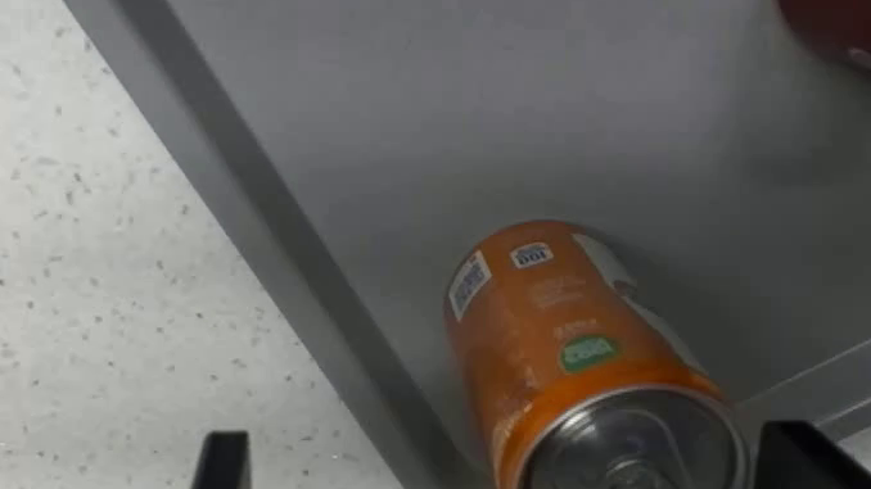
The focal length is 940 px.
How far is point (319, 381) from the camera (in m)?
0.32
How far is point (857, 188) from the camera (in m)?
0.29
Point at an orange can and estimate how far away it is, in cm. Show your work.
Pixel: (562, 331)
Edges: (489, 474), (669, 339)
Size in the image = √((669 - 489)² + (474 - 339)²) = 225 px
True size ≈ 5.1 cm
Distance from the camera = focal length · true size / size in the image = 940 · 5.1 / 225 = 21.3 cm
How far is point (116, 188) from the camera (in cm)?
28.3
